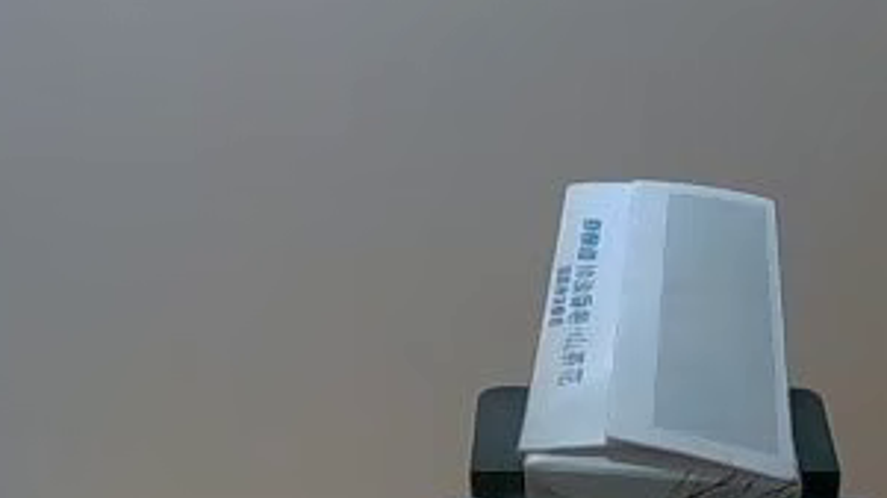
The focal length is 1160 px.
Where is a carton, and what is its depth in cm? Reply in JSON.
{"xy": [655, 428], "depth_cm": 14.8}
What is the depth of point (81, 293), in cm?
53.1
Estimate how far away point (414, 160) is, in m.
0.470
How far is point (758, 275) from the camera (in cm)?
16.5
